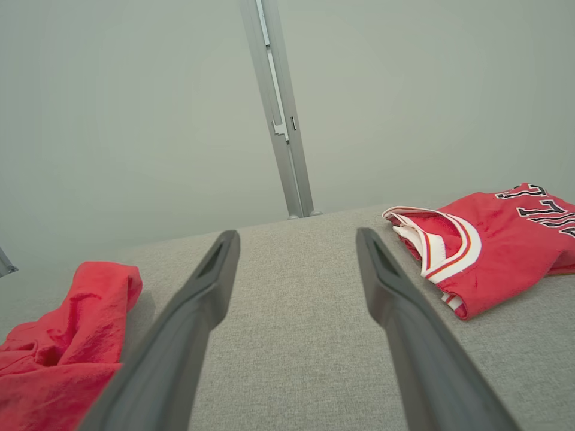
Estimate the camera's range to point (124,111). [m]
0.728 metres

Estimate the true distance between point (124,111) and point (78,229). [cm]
41.2 centimetres

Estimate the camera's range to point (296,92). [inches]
27.7 inches

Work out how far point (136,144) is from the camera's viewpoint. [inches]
30.0 inches

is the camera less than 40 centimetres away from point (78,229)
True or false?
false

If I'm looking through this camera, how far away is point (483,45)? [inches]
25.1 inches

